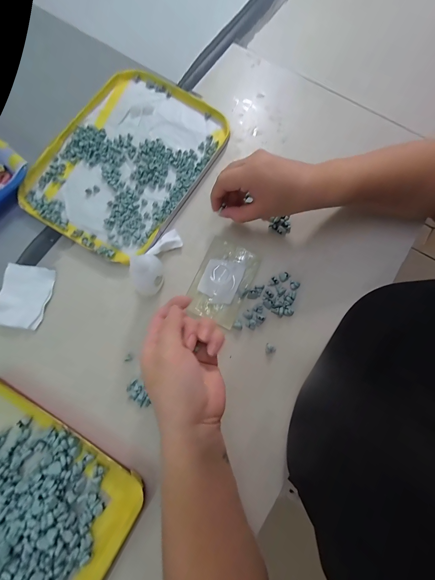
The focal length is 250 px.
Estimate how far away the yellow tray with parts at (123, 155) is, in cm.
35.3
